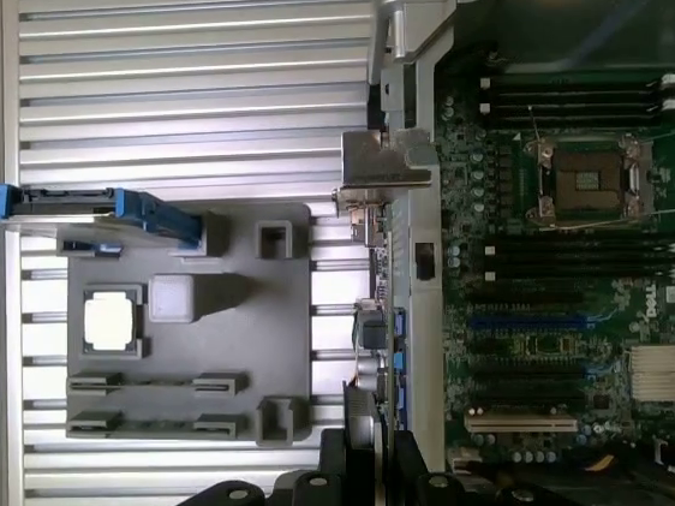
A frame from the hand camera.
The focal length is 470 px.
[request] Find the depth of the surface at (469, 402). No need to be exact. Reply in plain English.
[reply] Around 15 in.
[request] Find the depth of the surface at (644, 77). No need to be exact. Reply in plain English.
[reply] Around 16 in.
[request] Find the depth of the surface at (216, 207). No need to be exact. Reply in plain English.
[reply] Around 16 in.
[request] Find the depth of the surface at (201, 224). No need to be exact. Reply in plain English.
[reply] Around 15 in.
